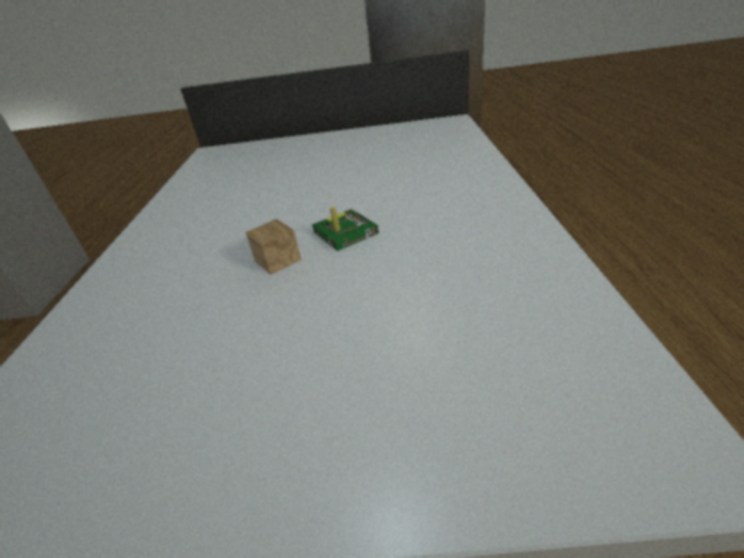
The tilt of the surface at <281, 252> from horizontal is 90°.
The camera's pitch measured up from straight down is 54°.
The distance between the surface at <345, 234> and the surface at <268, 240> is 98 millimeters.
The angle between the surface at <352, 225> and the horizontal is 1°.
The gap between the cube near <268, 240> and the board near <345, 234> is 42 millimeters.
